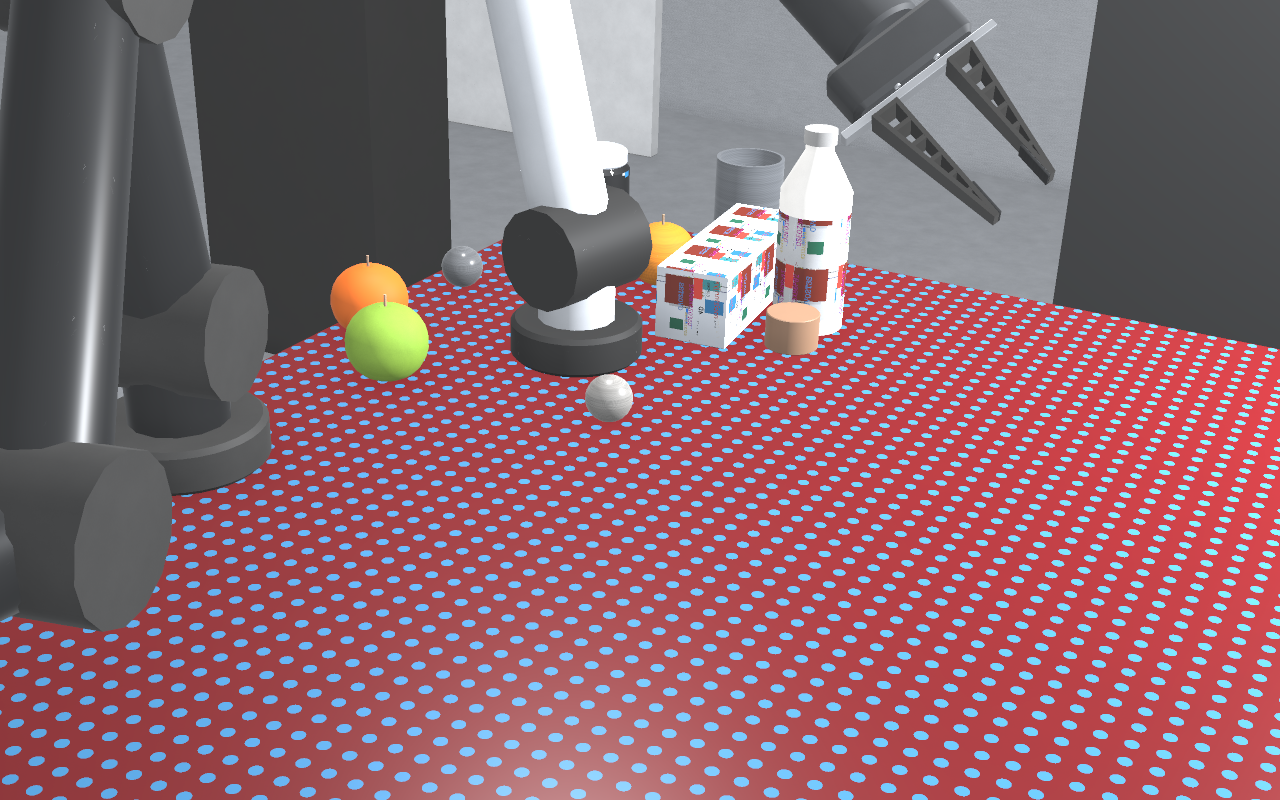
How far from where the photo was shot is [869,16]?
106.3cm

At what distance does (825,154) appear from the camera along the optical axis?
138.1cm

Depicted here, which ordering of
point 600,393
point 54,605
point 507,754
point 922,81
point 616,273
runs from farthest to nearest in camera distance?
point 616,273
point 600,393
point 922,81
point 507,754
point 54,605

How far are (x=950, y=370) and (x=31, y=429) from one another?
80.8 centimetres

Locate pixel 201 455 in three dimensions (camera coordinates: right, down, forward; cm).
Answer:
(-31.4, 4.0, 111.7)

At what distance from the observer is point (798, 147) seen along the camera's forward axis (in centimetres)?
442.1

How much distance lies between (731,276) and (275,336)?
69.88 inches

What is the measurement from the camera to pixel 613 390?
123.5cm

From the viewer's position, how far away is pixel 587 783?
2.783ft

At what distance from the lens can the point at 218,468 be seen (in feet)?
3.699

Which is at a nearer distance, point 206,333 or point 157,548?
point 157,548

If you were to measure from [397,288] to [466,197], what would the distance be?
2.581 metres

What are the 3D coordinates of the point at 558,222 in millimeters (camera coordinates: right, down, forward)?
(-67, -146, 1282)

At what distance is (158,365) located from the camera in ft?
3.590

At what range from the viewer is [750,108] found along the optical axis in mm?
4587

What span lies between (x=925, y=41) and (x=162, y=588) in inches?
24.72

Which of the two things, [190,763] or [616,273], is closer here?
[190,763]
